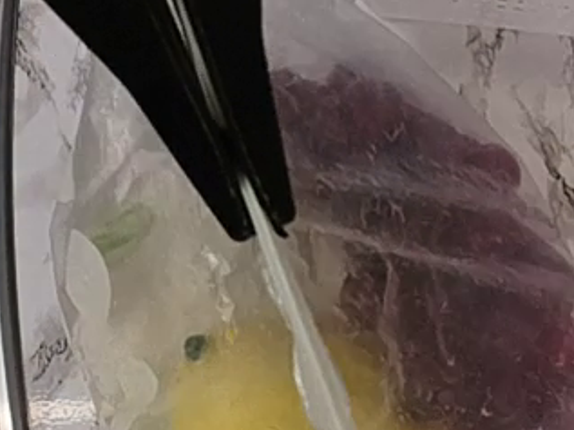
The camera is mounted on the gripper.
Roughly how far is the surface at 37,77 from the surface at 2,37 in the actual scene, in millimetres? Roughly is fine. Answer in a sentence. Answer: The distance is about 46 millimetres.
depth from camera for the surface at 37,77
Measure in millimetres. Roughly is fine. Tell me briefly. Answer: Estimated at 359 millimetres.
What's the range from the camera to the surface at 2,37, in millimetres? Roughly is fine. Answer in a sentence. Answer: That's 370 millimetres.
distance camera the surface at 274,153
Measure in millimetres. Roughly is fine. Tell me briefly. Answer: Roughly 98 millimetres.
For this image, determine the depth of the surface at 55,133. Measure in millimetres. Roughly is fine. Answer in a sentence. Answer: It's roughly 349 millimetres from the lens.
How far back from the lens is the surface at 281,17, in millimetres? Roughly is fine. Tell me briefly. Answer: Looks like 340 millimetres.
